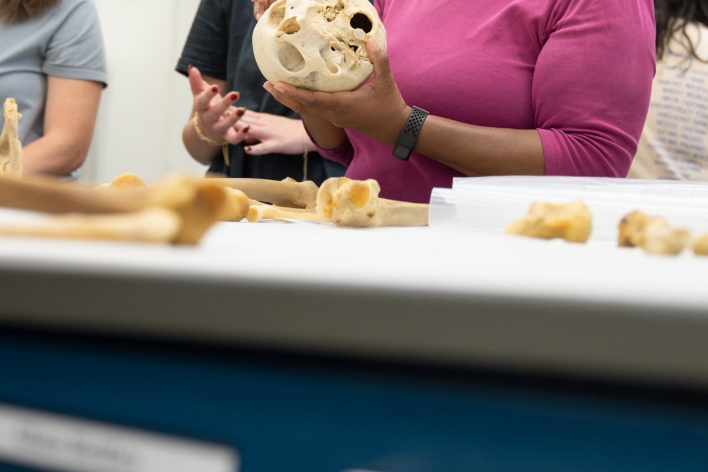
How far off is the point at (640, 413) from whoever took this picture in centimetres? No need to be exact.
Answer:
115 centimetres
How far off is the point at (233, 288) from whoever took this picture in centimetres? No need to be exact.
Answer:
119 centimetres
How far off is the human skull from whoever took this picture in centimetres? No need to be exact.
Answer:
188 centimetres
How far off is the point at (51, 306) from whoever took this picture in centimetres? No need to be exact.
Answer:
121 centimetres
